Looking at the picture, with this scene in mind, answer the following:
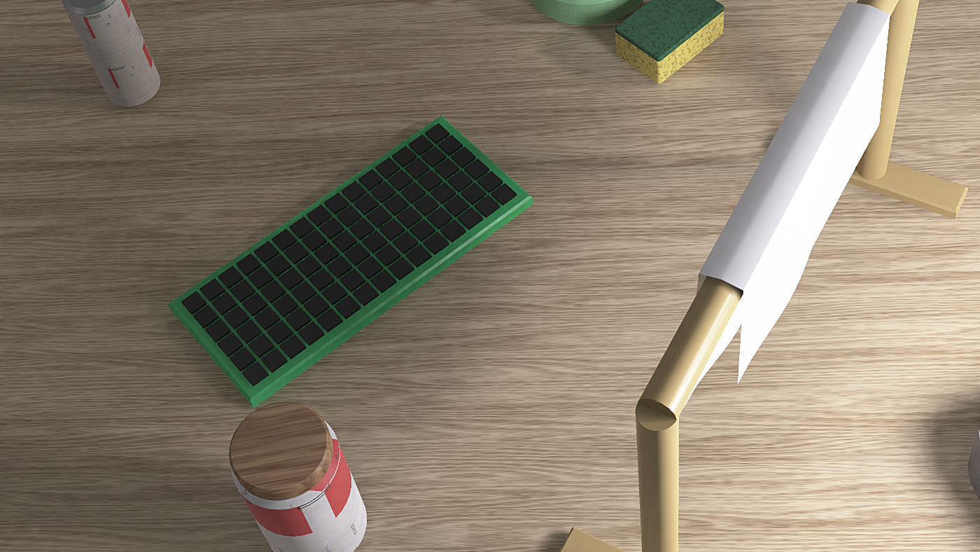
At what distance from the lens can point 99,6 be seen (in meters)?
1.288

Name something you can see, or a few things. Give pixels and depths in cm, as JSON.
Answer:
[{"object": "sponge", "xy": [668, 35], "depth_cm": 132.6}, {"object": "jar", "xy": [297, 480], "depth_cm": 100.0}]

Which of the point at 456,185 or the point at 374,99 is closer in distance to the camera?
the point at 456,185

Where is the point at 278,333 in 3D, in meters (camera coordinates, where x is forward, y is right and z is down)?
(1.214, -0.176, 0.048)

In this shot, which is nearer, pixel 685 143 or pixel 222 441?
pixel 222 441

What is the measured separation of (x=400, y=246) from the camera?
4.104 feet

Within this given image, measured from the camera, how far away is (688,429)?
114.3 cm

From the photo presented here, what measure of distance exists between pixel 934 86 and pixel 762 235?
1.656 ft

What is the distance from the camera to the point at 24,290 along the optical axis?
1.288m

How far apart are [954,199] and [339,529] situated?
58.1 cm

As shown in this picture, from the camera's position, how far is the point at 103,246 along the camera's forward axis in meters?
1.307

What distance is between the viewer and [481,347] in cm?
120.6

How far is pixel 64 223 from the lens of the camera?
52.20 inches

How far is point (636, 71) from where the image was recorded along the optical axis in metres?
1.355

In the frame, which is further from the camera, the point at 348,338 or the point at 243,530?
the point at 348,338

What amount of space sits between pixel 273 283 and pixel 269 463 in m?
0.266

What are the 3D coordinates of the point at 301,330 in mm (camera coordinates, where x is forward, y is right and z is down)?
(1213, -157, 46)

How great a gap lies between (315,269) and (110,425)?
0.213m
